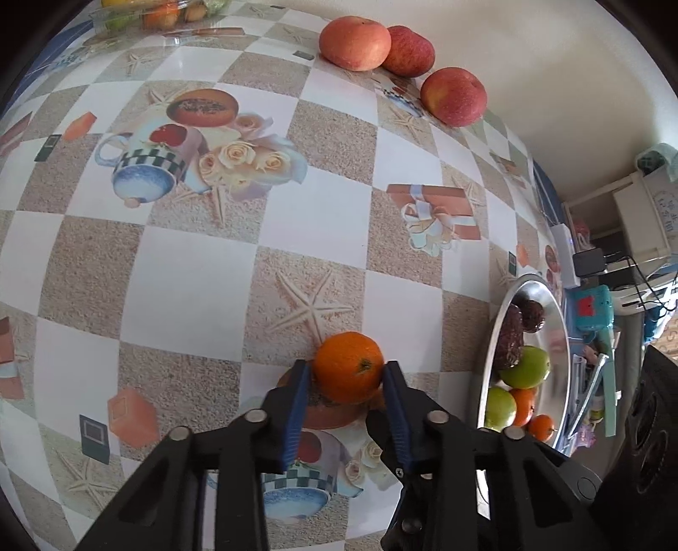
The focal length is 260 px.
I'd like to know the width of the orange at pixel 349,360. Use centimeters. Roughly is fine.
About 3 cm across.

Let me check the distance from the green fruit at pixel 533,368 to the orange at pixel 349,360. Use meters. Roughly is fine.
The distance is about 0.16 m.

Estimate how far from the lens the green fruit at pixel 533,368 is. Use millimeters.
Close to 162 mm.

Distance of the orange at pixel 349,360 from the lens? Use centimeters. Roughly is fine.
11 cm, roughly.

